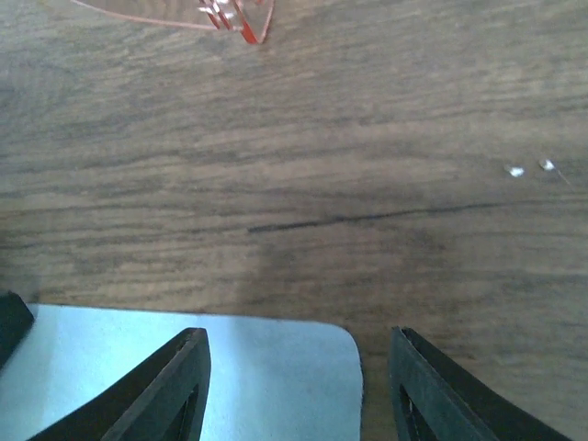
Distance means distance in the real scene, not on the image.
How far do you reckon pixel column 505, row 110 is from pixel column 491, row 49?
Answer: 2.1 cm
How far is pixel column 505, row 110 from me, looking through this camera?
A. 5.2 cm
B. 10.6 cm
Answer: B
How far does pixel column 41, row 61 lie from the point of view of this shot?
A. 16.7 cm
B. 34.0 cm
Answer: A
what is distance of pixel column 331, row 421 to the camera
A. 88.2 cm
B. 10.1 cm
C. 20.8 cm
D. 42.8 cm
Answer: B
